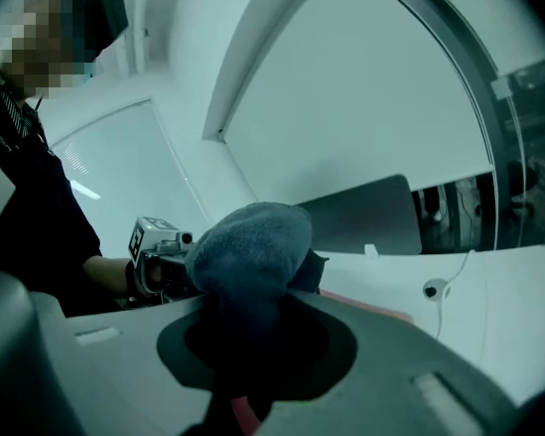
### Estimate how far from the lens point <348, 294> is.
38.5 cm

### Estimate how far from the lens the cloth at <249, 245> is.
9.3 cm

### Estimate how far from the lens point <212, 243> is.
9.3 cm

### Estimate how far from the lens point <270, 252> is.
9.5 cm

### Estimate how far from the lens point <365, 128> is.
41.0 cm

